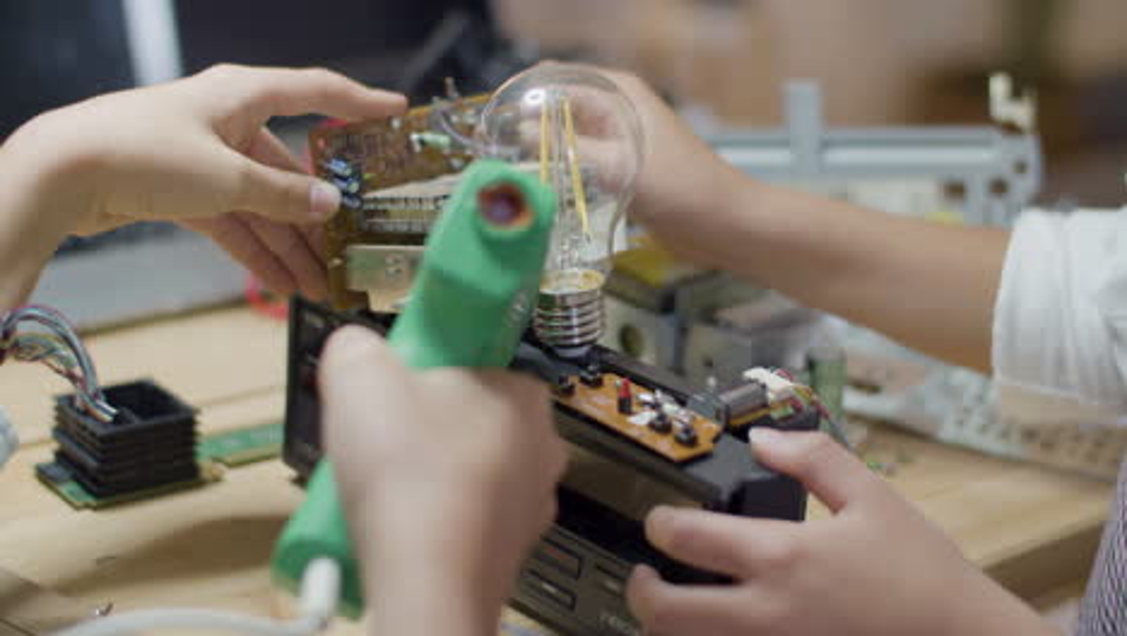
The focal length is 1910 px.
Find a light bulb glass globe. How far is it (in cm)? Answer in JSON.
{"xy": [579, 177], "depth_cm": 69.0}
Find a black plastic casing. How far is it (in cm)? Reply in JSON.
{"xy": [128, 442], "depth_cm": 76.3}
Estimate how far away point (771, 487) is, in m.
0.616
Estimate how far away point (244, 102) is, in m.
0.740
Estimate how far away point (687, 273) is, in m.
0.861
